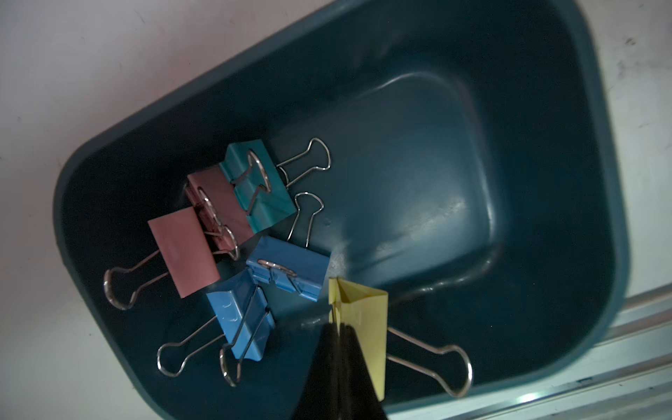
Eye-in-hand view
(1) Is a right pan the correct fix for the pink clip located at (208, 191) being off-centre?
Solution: no
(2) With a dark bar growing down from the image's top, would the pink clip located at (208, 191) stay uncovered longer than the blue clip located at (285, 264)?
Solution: no
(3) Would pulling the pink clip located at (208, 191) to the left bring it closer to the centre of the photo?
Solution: no
